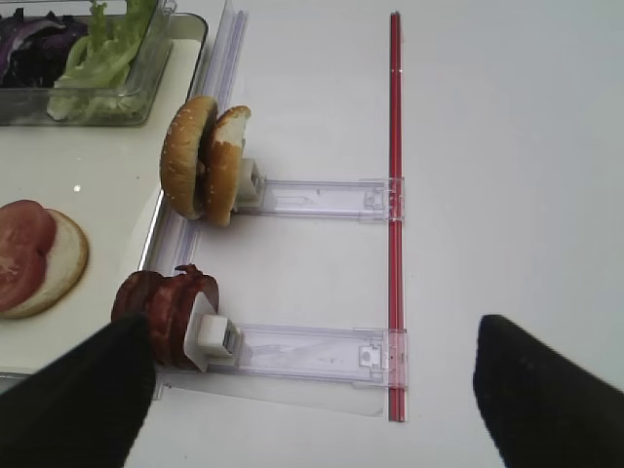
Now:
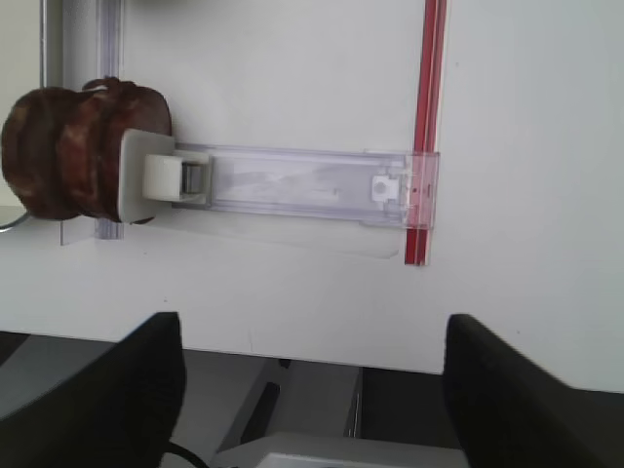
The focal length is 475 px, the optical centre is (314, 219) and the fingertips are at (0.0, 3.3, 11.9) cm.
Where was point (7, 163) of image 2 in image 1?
[117, 308]
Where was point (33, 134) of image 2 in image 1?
[136, 293]
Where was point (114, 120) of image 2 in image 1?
[191, 287]
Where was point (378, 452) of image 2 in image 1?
out of view
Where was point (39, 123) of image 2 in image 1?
[141, 289]
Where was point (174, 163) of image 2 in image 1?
[222, 319]
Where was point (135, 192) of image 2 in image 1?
[194, 339]
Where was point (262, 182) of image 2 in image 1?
[278, 352]
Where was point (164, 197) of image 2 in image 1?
[212, 344]
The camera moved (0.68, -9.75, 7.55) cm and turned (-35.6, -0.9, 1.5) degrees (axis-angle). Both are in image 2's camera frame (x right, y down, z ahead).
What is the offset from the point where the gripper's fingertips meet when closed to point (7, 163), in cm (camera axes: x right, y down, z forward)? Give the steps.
Match in image 1: (117, 308)
Lens distortion: small
Without the rotation = (117, 308) rotated by (35.6, 0.9, -1.5) degrees = (109, 4)
Shift in y = 4 - 163 = -159 px
Pixels from centre = 4 - 219 = -215 px
Depth = (focal length × move down - pixels from centre × move ahead) / shift = (475 × (-9.75) - (-215) × 7.55) / (-159) = (-4631.25 - (-1623.25)) / (-159) = -3008 / (-159) = 18.9 cm
Right of the camera = (x - centre x) × depth / focal length = (7 - 314) × 18.9 / 475 = -12.2 cm
Down from the camera = (y - centre y) × depth / focal length = (163 - 219) × 18.9 / 475 = -2.2 cm
From the fingertips = (right, down, depth) - fingertips = (-12.2, -2.2, 18.9) - (0.0, 3.3, 11.9) = (-12.2, -5.5, 7.0) cm
Would the fingertips close on that exact spot? no
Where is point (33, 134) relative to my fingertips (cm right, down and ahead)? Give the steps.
Match in image 1: (136, 293)
Lens distortion: small
Without the rotation = (136, 293) rotated by (35.6, 0.9, -1.5) degrees = (125, -14)
Shift in y = -14 - 134 = -148 px
Pixels from centre = -14 - 219 = -233 px
Depth = (focal length × move down - pixels from centre × move ahead) / shift = (475 × (-9.75) - (-233) × 7.55) / (-148) = (-4631.25 - (-1759.15)) / (-148) = -2872.1 / (-148) = 19.4 cm
Right of the camera = (x - centre x) × depth / focal length = (33 - 314) × 19.4 / 475 = -11.5 cm
Down from the camera = (y - centre y) × depth / focal length = (134 - 219) × 19.4 / 475 = -3.5 cm
From the fingertips = (right, down, depth) - fingertips = (-11.5, -3.5, 19.4) - (0.0, 3.3, 11.9) = (-11.5, -6.8, 7.5) cm
Would the fingertips close on that exact spot? no
